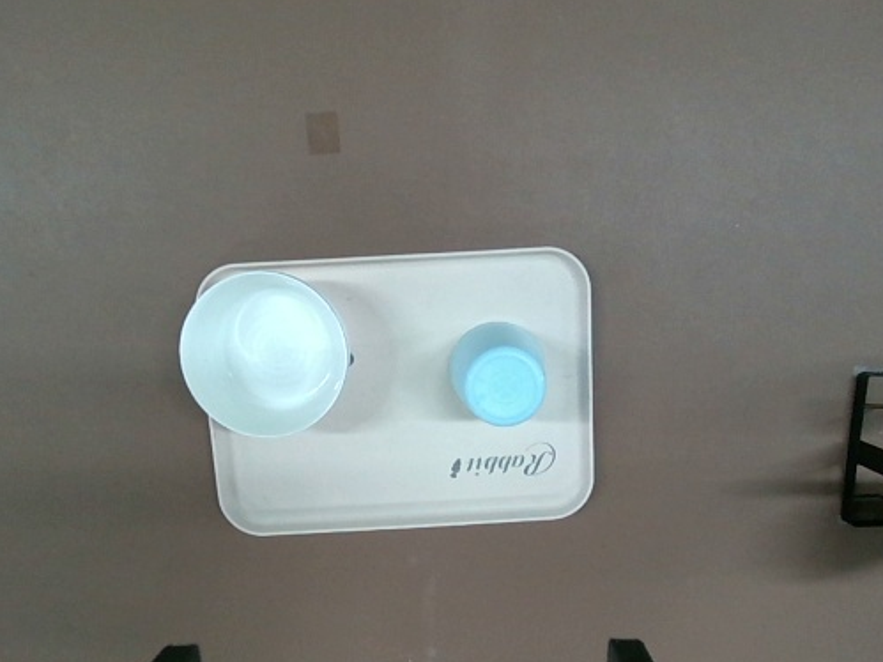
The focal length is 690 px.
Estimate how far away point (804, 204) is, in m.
0.530
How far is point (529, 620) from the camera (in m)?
0.589
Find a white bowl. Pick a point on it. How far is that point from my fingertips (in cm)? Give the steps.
Where the fingertips would meet: pixel (408, 654), depth ≈ 16.4 cm
White bowl: pixel (262, 344), depth ≈ 52.8 cm
Ahead = object depth - fingertip depth = 52.8 - 16.4 = 36.4 cm
Right of the fingertips ≈ -13.5 cm
Down from the fingertips ≈ -10.2 cm
Distance = sqrt(ahead^2 + right^2 + down^2) = sqrt(36.4^2 + (-13.5)^2 + (-10.2)^2) = 40.1 cm
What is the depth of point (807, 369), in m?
0.555
